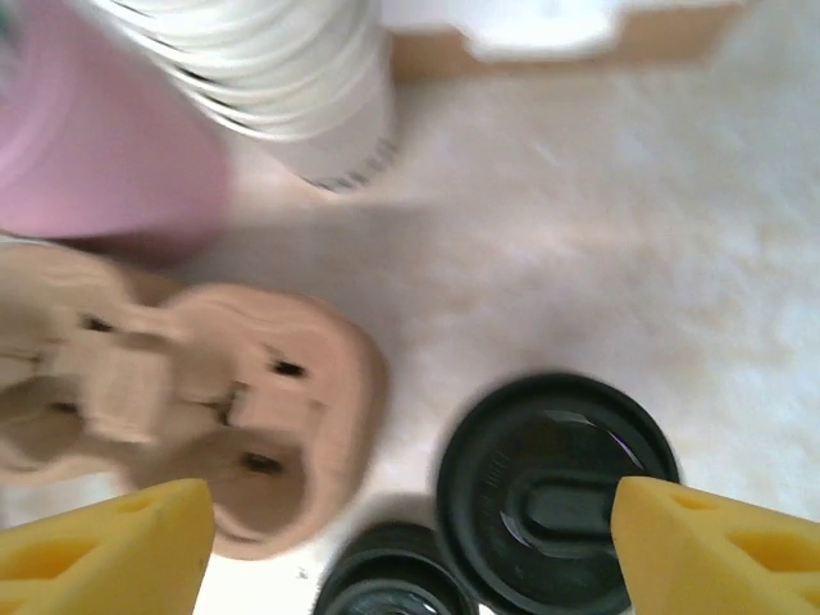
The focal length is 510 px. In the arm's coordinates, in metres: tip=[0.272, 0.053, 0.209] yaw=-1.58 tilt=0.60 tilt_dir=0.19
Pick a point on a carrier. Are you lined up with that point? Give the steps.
Carrier: pixel (192, 410)
Where the gripper would land if lowered straight down: (443, 444)
Offset right in the image ≈ -0.124 m
Offset up in the image ≈ 0.008 m
Image right, in the arm's axes = (cos(yaw), sin(yaw)) = (cos(-1.58), sin(-1.58)) = (-0.009, -1.000)
Image up, in the arm's axes = (-sin(yaw), cos(yaw)) = (1.000, -0.009)
Move = offset right × image right + offset up × image up = -0.124 × (-0.009, -1.000) + 0.008 × (1.000, -0.009) = (0.009, 0.124) m
Goal = tip + move = (0.272, 0.053) + (0.009, 0.124) = (0.281, 0.177) m
Length of the move = √(0.009² + 0.124²) = 0.124 m
Lined up (within 0.02 m)? 0.124 ≥ 0.02, so no
